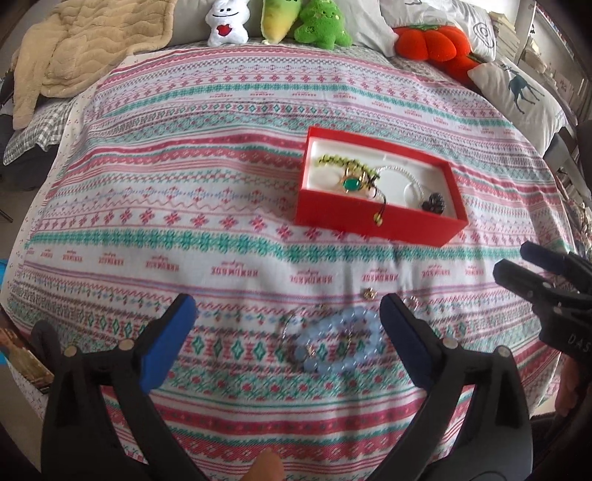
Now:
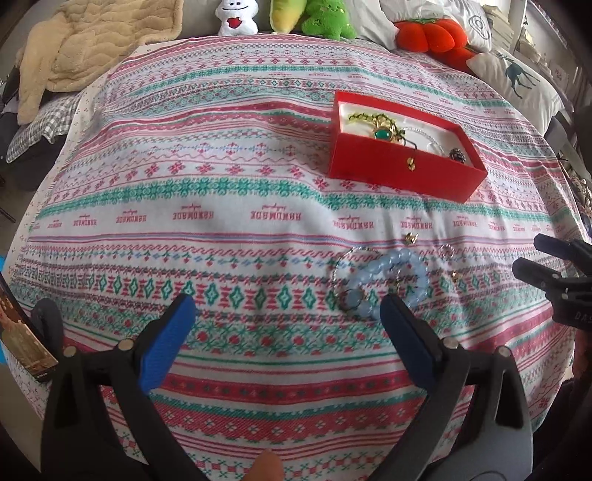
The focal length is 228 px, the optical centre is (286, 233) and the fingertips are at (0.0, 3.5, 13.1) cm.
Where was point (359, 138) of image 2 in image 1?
[321, 194]
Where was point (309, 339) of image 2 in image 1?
[256, 386]
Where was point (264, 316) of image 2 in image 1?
[220, 363]
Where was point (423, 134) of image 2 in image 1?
[404, 173]
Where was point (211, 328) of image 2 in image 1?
[178, 369]
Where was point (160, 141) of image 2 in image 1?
[135, 180]
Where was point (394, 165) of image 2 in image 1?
[362, 217]
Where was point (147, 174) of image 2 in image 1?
[121, 219]
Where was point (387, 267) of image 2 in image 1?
[340, 323]
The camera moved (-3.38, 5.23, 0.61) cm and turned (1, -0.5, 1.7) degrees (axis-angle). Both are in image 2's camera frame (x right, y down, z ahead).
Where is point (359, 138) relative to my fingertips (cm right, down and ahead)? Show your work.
In image 1: (321, 194)
Lens distortion: too large to triangulate
Depth by eye: about 17.7 cm
Right of the camera: about 6.2 cm
Down from the camera: about -8.1 cm
Offset = (right, down, depth) - fingertips = (6.2, -8.1, 17.7) - (0.0, 3.5, 13.1) = (6.2, -11.6, 4.6) cm
Between the fingers? no
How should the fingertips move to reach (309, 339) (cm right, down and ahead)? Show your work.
In image 1: (256, 386)
Lens distortion: too large to triangulate
Depth by eye: about 14.0 cm
Right of the camera: about 1.5 cm
Down from the camera: about 7.1 cm
Offset = (right, down, depth) - fingertips = (1.5, 7.1, 14.0) - (0.0, 3.5, 13.1) = (1.5, 3.6, 0.9) cm
Between the fingers? no
